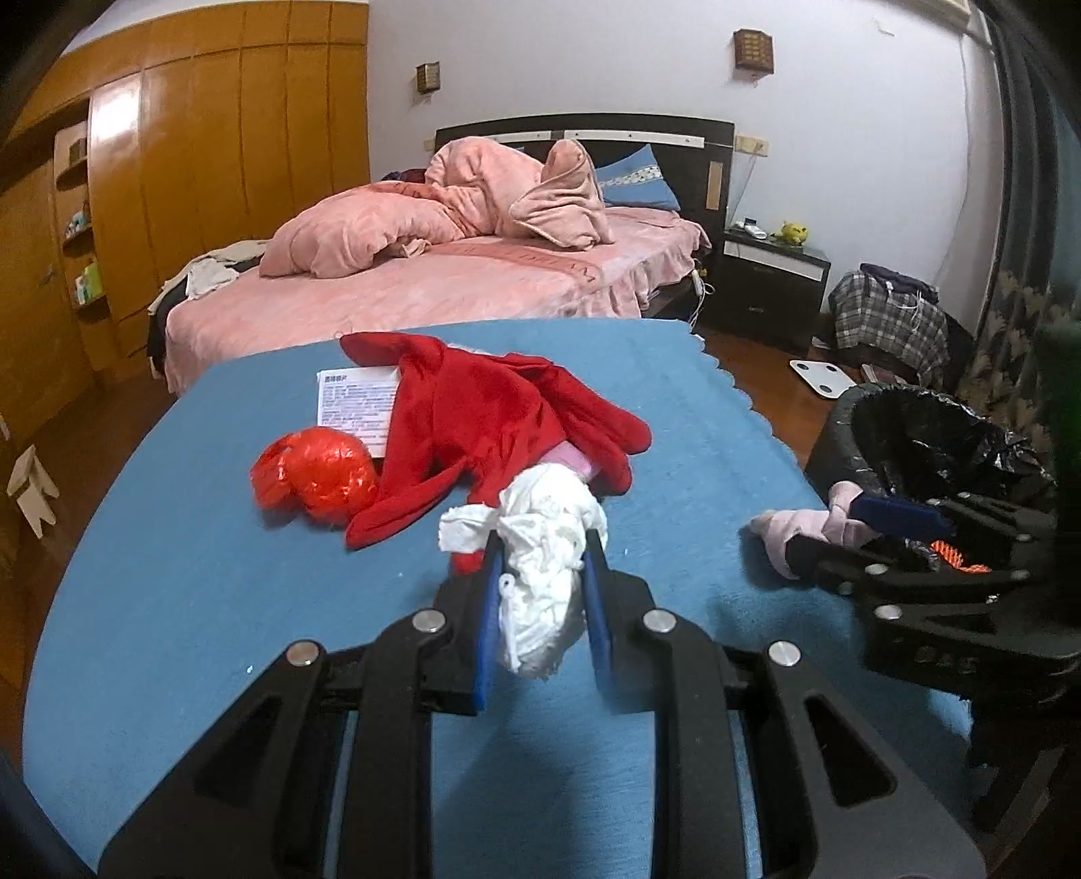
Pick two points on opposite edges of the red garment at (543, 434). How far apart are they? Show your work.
True size ≈ 14.4 cm
Endpoints: (388, 439), (649, 432)
Size in the image = √((649 - 388)² + (439 - 432)²) = 261 px
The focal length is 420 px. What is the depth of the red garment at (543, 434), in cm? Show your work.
Depth = focal length · true size / size in the image = 420 · 14.4 / 261 = 23.2 cm
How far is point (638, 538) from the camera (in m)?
0.209
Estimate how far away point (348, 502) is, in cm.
19.1
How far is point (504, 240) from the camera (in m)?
1.090
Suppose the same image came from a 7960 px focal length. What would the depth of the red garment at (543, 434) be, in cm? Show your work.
Depth = focal length · true size / size in the image = 7960 · 14.4 / 261 = 439.2 cm
